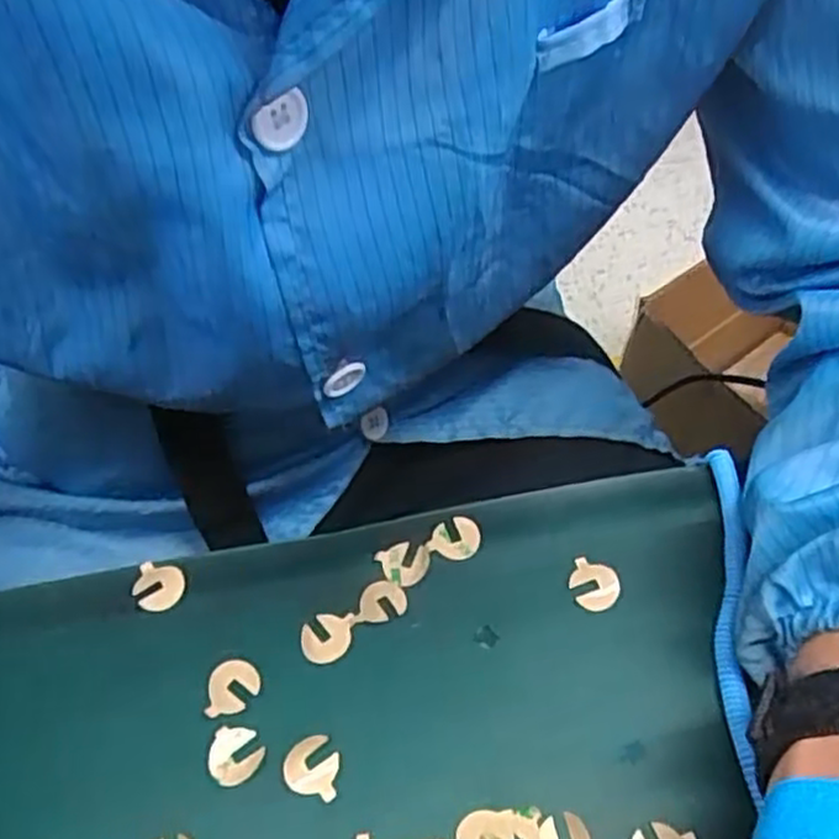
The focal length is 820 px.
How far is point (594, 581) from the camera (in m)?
0.297
